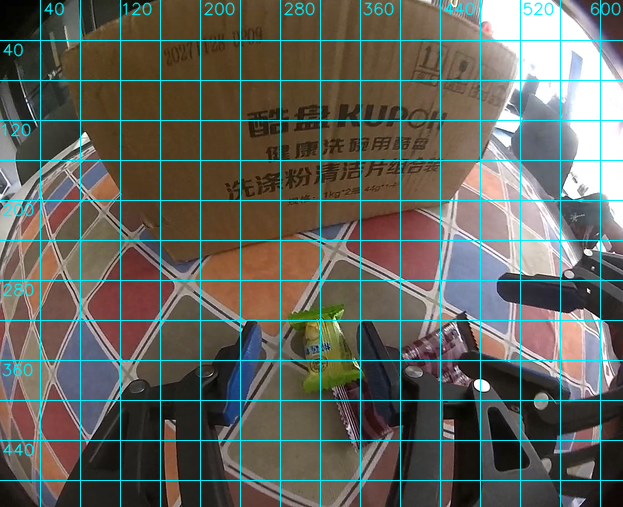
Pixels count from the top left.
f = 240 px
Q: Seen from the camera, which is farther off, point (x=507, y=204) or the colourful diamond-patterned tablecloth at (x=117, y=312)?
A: point (x=507, y=204)
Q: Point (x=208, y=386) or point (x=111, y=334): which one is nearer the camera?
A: point (x=208, y=386)
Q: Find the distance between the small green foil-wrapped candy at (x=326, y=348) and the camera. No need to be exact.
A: approximately 5 inches
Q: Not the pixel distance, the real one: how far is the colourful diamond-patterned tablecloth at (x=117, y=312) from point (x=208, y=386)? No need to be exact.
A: approximately 5 inches
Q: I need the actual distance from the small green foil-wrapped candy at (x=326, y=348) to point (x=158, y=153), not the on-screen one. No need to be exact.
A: approximately 5 inches
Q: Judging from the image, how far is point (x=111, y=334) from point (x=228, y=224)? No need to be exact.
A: approximately 5 inches
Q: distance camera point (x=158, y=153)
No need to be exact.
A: approximately 3 inches
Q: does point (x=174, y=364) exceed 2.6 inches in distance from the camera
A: yes
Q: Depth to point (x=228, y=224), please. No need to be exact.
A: approximately 5 inches
